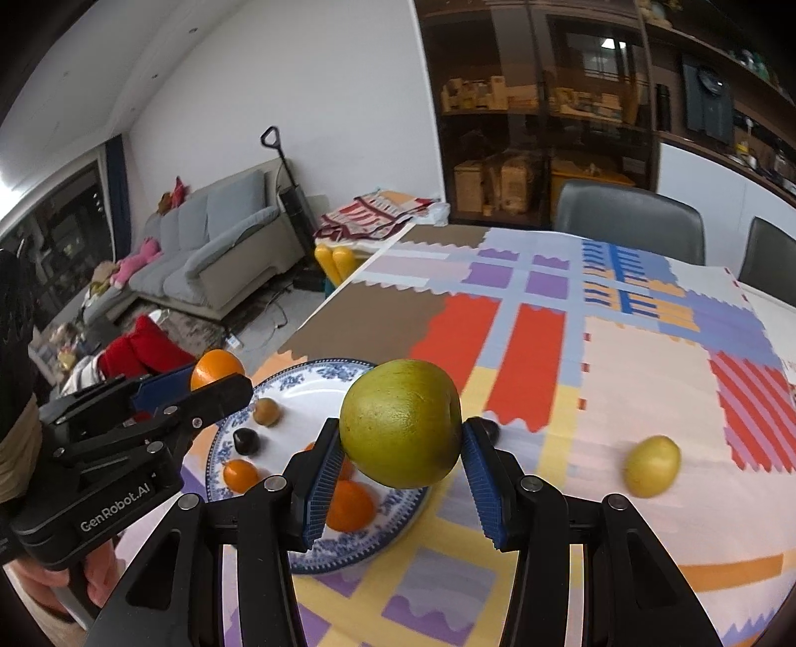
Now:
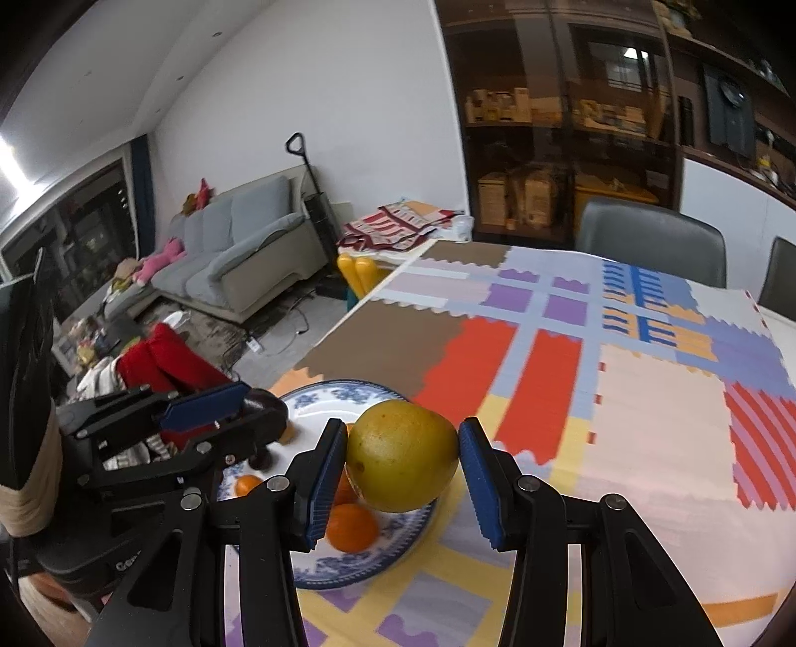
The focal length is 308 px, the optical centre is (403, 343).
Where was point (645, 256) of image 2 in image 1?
[623, 235]
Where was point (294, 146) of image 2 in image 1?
[269, 139]
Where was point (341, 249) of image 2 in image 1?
[318, 240]
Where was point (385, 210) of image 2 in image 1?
[361, 200]
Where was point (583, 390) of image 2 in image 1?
[570, 359]
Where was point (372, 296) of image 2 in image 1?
[353, 279]
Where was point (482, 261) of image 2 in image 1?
[462, 242]
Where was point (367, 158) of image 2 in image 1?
[342, 149]
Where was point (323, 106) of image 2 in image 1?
[298, 99]
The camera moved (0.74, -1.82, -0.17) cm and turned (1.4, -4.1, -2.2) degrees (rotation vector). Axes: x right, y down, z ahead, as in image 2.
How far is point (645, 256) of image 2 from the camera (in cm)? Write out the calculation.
In image 1: (623, 235)
Lens distortion: too large to triangulate
Estimated depth: about 45.1 cm
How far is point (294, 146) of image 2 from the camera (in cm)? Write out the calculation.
In image 1: (269, 139)
Lens distortion: too large to triangulate
Estimated depth: about 160.8 cm
